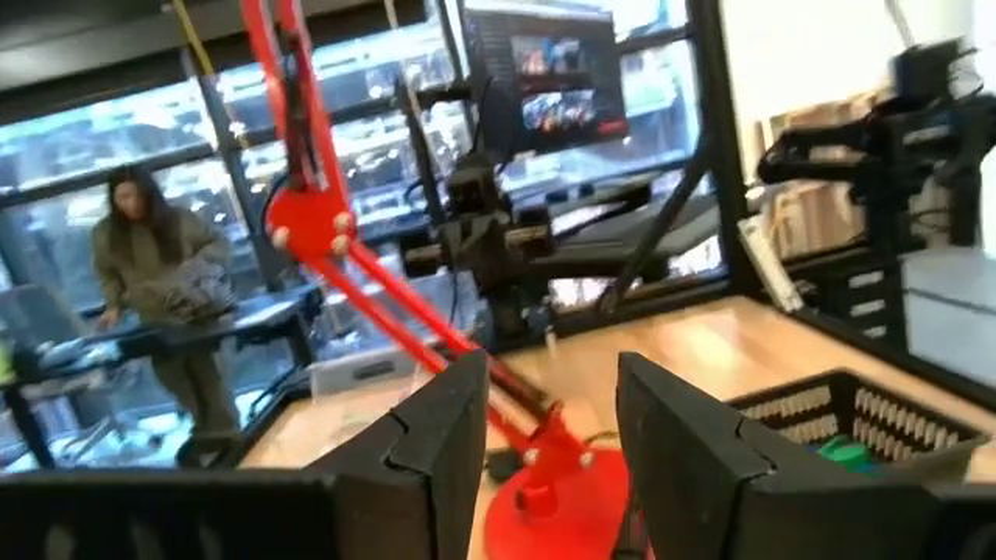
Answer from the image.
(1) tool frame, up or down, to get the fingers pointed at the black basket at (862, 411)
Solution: Down
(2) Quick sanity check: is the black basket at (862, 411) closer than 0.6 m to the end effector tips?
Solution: Yes
